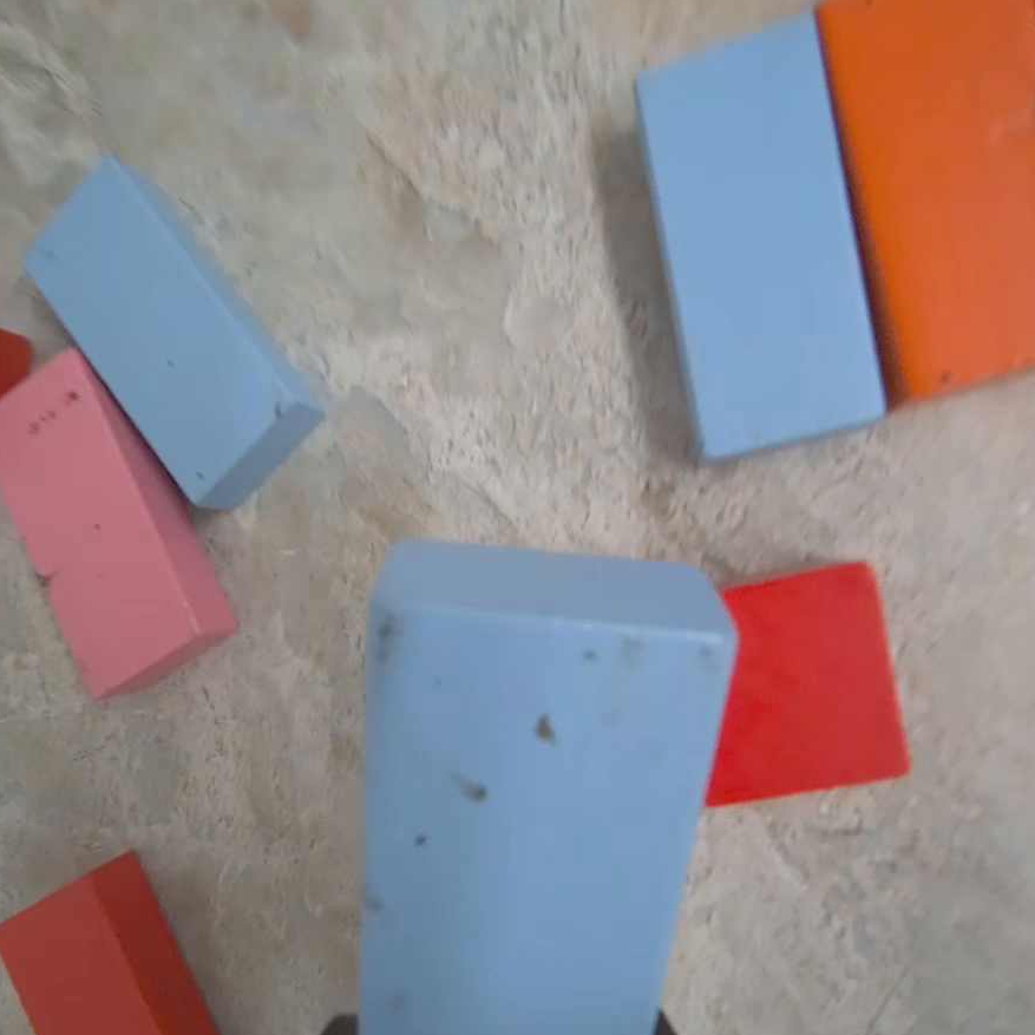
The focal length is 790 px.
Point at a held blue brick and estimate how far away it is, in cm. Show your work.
Pixel: (524, 850)
Edge pixels: (365, 848), (685, 875)
Size in pixels = √((685 − 365)² + (875 − 848)²) = 321 px
Actual size ≈ 3.0 cm
Distance from the camera = focal length × actual size ÷ size in pixels = 790 × 3.0 ÷ 321 = 7.4 cm
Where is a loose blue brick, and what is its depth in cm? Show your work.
Pixel: (169, 329)
Edge pixels: (65, 203), (272, 473)
Size in pixels = √((272 − 65)² + (473 − 203)²) = 340 px
Actual size ≈ 6.1 cm
Distance from the camera = focal length × actual size ÷ size in pixels = 790 × 6.1 ÷ 340 = 14.2 cm
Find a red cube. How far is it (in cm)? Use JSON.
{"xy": [808, 685], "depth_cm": 11.4}
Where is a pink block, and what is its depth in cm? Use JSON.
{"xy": [102, 525], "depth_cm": 15.3}
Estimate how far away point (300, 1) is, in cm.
15.3
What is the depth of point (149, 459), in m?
0.157
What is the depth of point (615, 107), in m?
0.141
